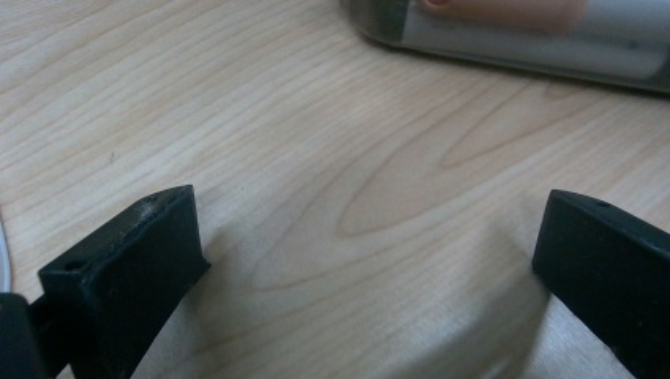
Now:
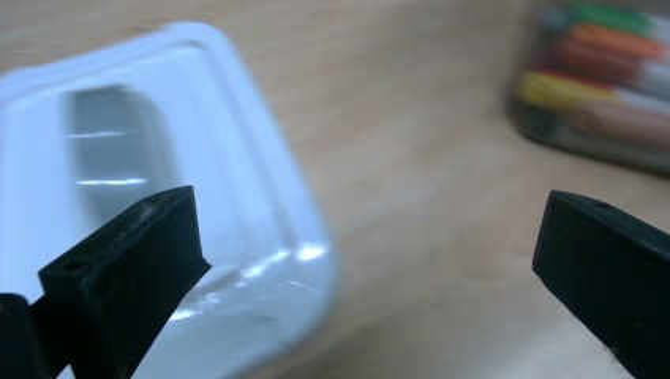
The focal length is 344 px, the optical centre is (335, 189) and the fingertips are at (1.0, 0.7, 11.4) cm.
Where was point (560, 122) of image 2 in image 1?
[412, 8]
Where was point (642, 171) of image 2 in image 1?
[531, 76]
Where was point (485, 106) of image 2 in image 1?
[315, 4]
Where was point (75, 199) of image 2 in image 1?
out of view
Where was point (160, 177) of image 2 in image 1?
out of view
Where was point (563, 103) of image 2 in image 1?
out of view
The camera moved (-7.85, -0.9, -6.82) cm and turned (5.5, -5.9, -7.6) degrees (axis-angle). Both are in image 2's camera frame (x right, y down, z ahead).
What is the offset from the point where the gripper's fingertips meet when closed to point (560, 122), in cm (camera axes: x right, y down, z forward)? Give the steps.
Match in image 1: (412, 8)
Lens distortion: small
With the camera's turn undone = (412, 8) rotated by (-5.5, 5.9, 7.6) degrees = (467, 57)
Parallax in x = 467 - 560 = -93 px
Pixels from centre = 467 - 335 = 132 px
Depth = (focal length * move right - pixels from centre * move ahead) / parallax = (344 * (-7.85) - 132 * (-6.82)) / (-93) = (-2700.4 - (-900.24)) / (-93) = -1800.16 / (-93) = 19.4 cm
Right of the camera = (x - centre x) * depth / focal length = (560 - 335) * 19.4 / 344 = 12.7 cm
Down from the camera = (y - centre y) * depth / focal length = (122 - 189) * 19.4 / 344 = -3.8 cm
Offset = (right, down, depth) - fingertips = (12.7, -3.8, 19.4) - (1.0, 0.7, 11.4) = (11.7, -4.5, 8.0) cm
Between the fingers? no
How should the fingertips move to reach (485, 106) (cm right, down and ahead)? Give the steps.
Match in image 1: (315, 4)
Lens distortion: small
With the camera's turn undone = (315, 4) rotated by (-5.5, 5.9, 7.6) degrees = (372, 45)
Parallax in x = 372 - 485 = -113 px
Pixels from centre = 372 - 335 = 37 px
Depth = (focal length * move right - pixels from centre * move ahead) / parallax = (344 * (-7.85) - 37 * (-6.82)) / (-113) = (-2700.4 - (-252.34)) / (-113) = -2448.06 / (-113) = 21.7 cm
Right of the camera ≈ 9.6 cm
Down from the camera ≈ -5.3 cm
Offset = (right, down, depth) - fingertips = (9.6, -5.3, 21.7) - (1.0, 0.7, 11.4) = (8.6, -6.0, 10.3) cm
Between the fingers? no
